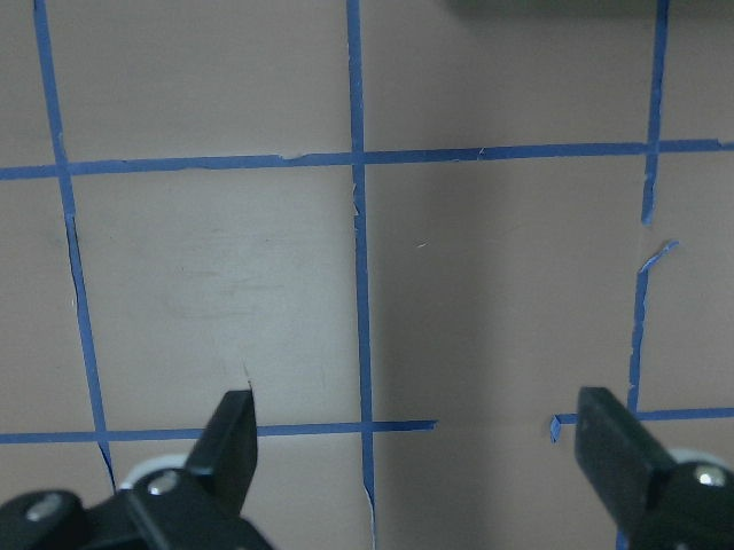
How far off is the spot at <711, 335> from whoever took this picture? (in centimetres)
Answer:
Approximately 46.5 cm
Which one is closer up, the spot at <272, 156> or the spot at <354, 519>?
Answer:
The spot at <272, 156>
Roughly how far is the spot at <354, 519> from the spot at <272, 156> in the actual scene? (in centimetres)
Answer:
Approximately 33.8 cm
